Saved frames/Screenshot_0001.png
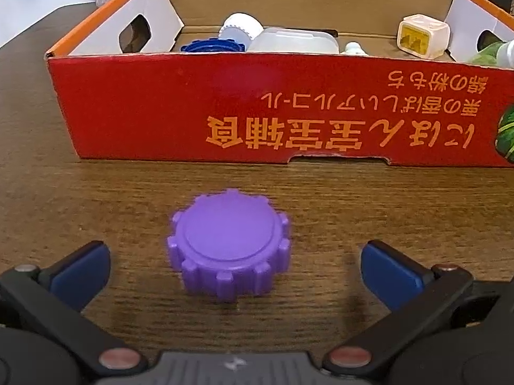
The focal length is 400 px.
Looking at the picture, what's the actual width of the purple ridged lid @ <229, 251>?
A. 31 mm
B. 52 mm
B
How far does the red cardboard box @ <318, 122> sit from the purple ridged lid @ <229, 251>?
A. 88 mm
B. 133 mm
A
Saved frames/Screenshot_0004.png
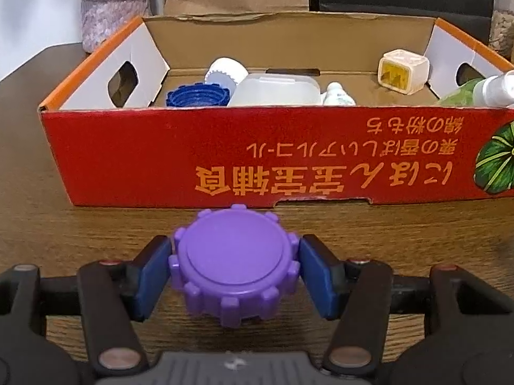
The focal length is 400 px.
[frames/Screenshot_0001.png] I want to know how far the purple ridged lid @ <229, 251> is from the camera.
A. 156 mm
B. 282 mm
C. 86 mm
A
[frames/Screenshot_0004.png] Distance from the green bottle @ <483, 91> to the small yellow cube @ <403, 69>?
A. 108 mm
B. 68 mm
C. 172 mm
C
